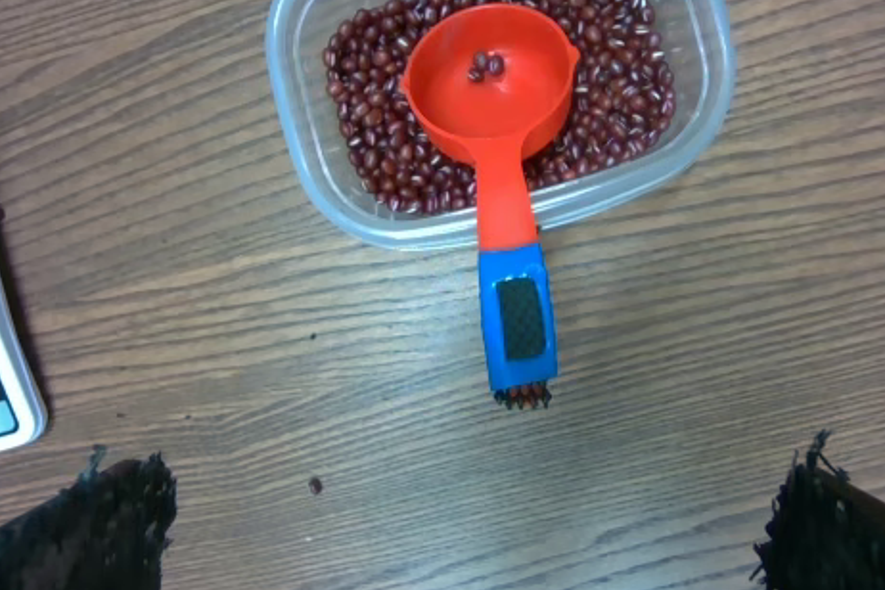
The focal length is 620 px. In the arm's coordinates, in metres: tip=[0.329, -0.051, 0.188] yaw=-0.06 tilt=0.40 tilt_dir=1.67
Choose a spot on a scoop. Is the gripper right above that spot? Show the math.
Scoop: at (491, 119)
Going straight down, the gripper lands at: (502, 367)
Offset right in the picture ≈ -0.007 m
Offset up in the picture ≈ 0.091 m
Picture right, in the arm's axes = (cos(yaw), sin(yaw)) = (cos(-0.06), sin(-0.06)) = (0.998, -0.060)
Picture up, in the arm's axes = (-sin(yaw), cos(yaw)) = (0.060, 0.998)
Move = offset right × picture right + offset up × picture up = -0.007 × (0.998, -0.060) + 0.091 × (0.060, 0.998) = (-0.002, 0.091) m
New position = tip + move = (0.329, -0.051) + (-0.002, 0.091) = (0.327, 0.040) m
Distance to move = √((-0.002)² + 0.091²) = 0.091 m
Lined up (within 0.02 m)? 0.091 ≥ 0.02, so no
